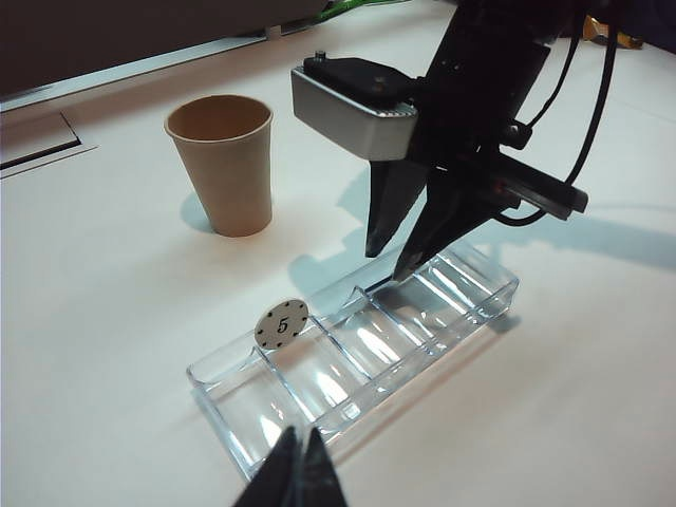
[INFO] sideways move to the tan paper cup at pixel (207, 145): 0.087 m left
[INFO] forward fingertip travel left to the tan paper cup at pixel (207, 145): 0.253 m
